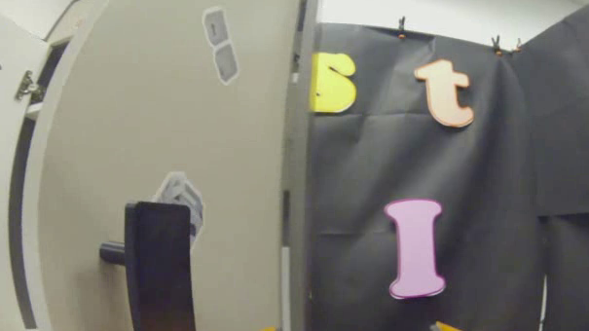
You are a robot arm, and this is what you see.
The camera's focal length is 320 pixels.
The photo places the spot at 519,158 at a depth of 80.2 centimeters.
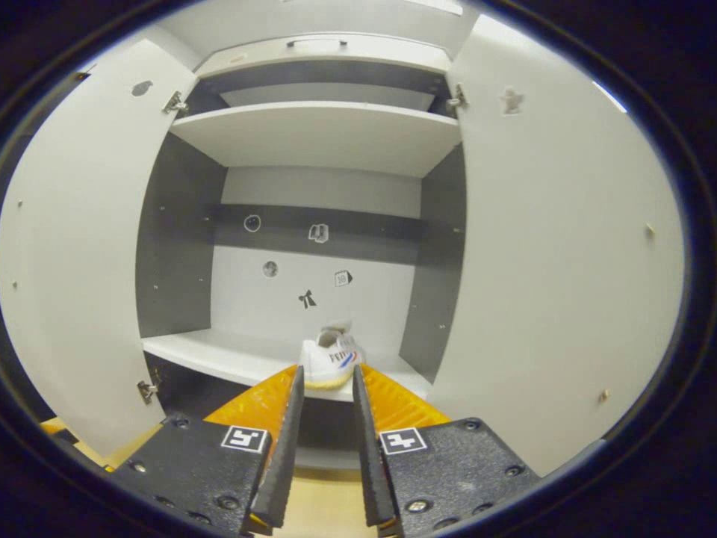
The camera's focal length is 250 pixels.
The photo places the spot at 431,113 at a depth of 27.9 centimeters.
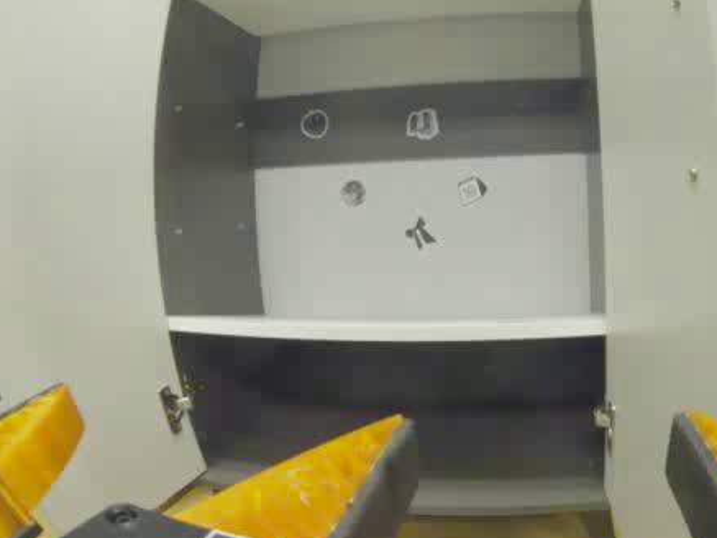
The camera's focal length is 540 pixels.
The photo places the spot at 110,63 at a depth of 45.8 centimeters.
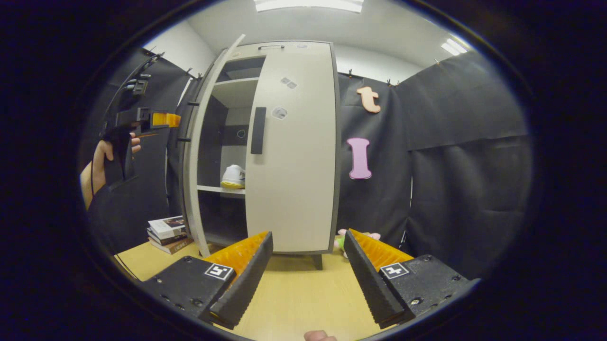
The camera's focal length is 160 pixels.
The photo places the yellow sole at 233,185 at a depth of 42.3 centimeters.
